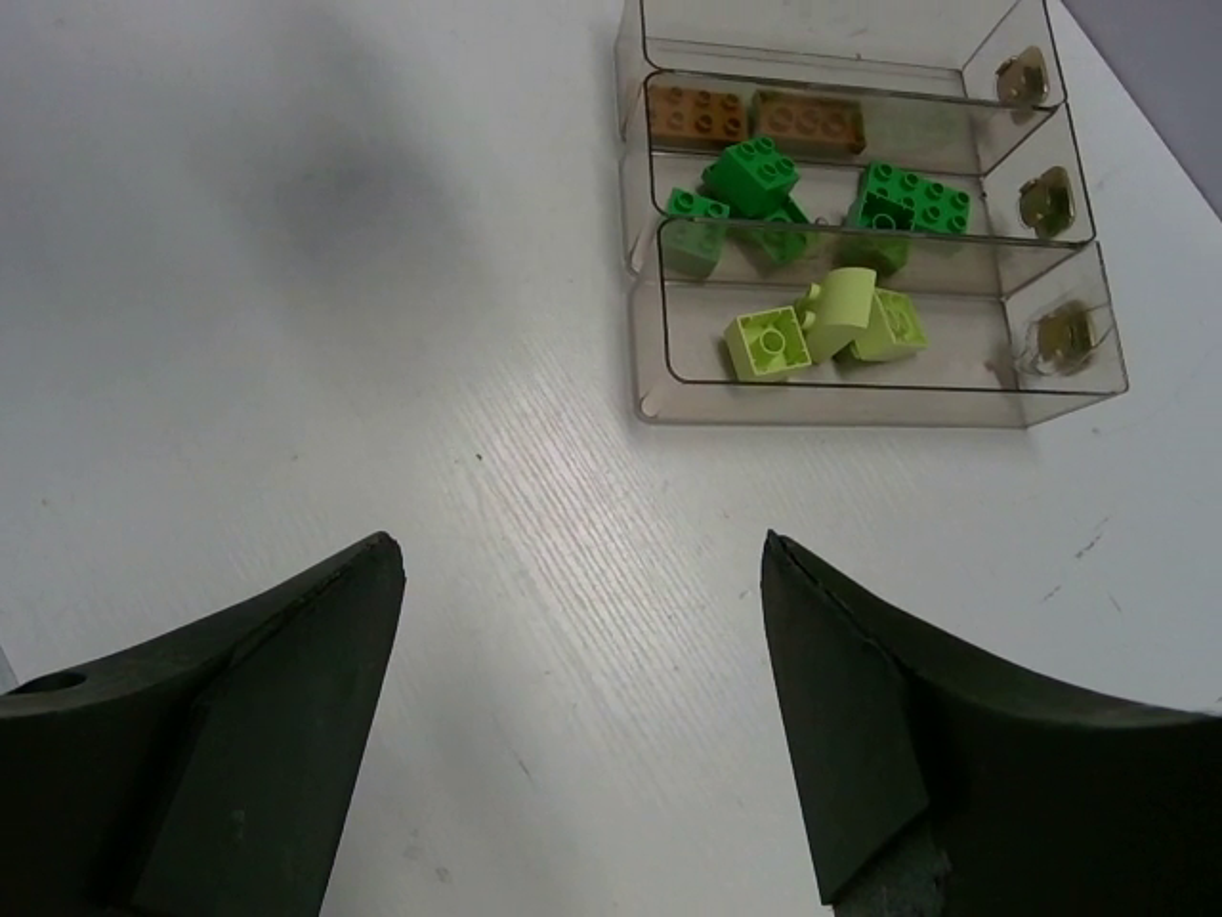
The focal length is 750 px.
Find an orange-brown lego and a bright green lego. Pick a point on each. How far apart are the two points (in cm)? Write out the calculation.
Orange-brown lego: pixel (808, 125), depth ≈ 40.0 cm
Bright green lego: pixel (766, 342), depth ≈ 38.1 cm
Difference across the image ≈ 12.4 cm
Depth difference = 40.0 − 38.1 = 1.9 cm
Distance = √(difference across the image² + depth difference²) = √(12.4² + 1.9²) = 12.5 cm
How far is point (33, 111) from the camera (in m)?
0.354
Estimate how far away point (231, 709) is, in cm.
8.3
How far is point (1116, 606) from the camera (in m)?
0.400
